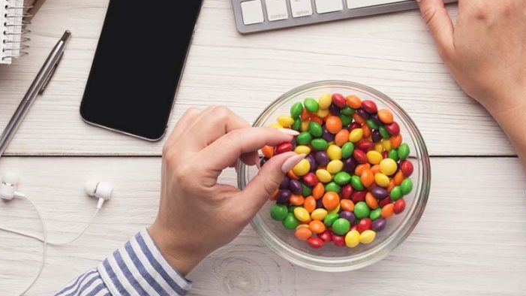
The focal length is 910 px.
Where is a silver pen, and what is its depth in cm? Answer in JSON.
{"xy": [27, 101], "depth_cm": 69.4}
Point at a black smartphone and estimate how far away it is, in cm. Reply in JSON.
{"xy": [145, 43], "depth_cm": 69.4}
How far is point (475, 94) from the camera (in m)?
0.687
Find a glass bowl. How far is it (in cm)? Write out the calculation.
Location: (392, 224)
Edge pixels: (323, 270), (371, 89)
Size in the image = √((371 − 323)² + (270 − 89)²) = 187 px
Actual size ≈ 14.0 cm
Distance = focal length × actual size / size in the image = 910 × 14.0 / 187 = 68.1 cm
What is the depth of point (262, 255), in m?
0.698
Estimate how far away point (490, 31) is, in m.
0.674
